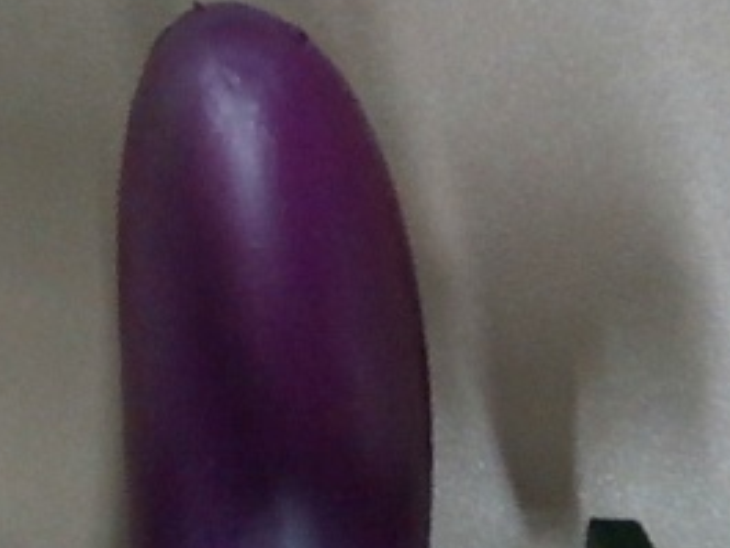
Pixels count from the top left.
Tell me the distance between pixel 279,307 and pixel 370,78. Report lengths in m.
0.044 m
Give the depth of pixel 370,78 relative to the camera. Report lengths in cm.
14.8 cm
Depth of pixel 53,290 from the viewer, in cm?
15.8 cm
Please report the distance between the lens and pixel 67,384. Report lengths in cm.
16.2 cm
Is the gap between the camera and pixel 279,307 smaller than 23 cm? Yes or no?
yes
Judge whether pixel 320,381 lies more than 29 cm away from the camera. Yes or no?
no
